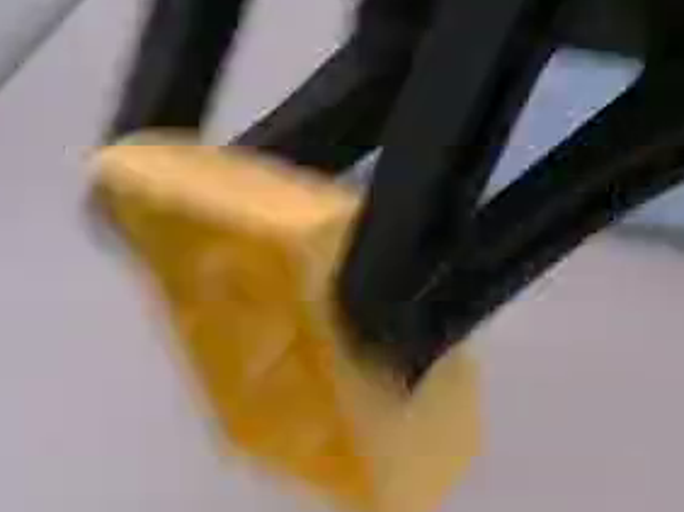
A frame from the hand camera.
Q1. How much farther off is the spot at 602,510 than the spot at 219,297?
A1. Behind the spot at 219,297, at a greater camera distance, sits the spot at 602,510, by 10.7 inches.

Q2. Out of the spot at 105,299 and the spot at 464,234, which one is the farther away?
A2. Between the spot at 464,234 and the spot at 105,299, the one that lies farther from the camera is the spot at 105,299.

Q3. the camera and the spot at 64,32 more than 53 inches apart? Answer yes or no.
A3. No.

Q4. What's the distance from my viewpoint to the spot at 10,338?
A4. Measured from the camera, the spot at 10,338 is 18.5 inches away.

